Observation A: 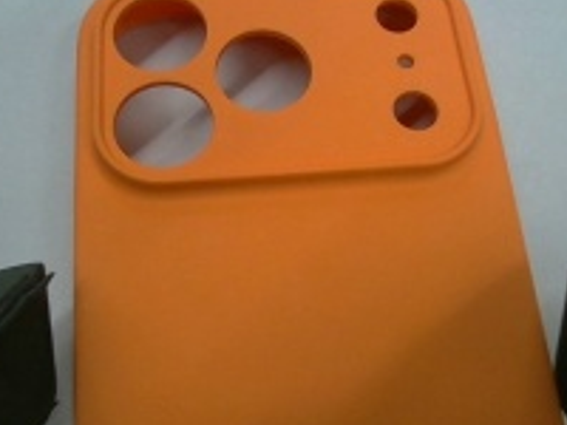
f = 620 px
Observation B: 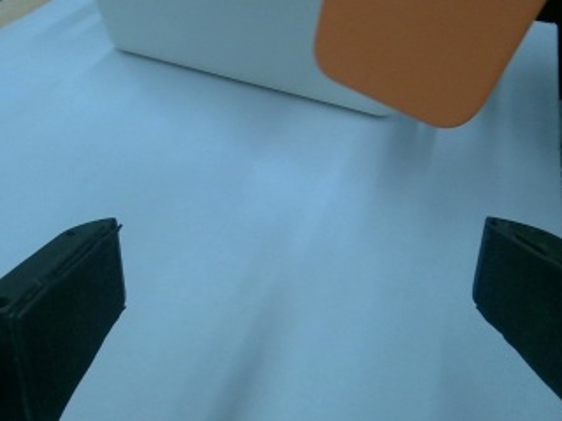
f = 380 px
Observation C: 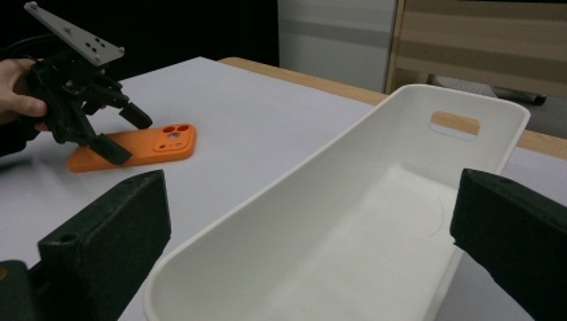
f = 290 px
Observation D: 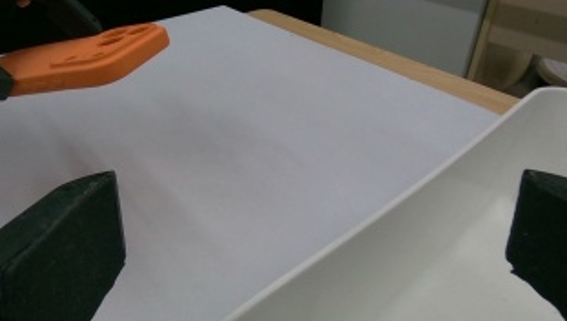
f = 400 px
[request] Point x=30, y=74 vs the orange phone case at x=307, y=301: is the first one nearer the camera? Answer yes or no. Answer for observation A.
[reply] no
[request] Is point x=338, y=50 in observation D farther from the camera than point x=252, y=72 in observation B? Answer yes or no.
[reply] yes
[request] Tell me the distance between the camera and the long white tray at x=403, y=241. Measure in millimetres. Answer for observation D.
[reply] 195mm
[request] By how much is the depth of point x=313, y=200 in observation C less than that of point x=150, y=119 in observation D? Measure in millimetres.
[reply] 194mm
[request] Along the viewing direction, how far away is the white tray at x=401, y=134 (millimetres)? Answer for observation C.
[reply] 292mm
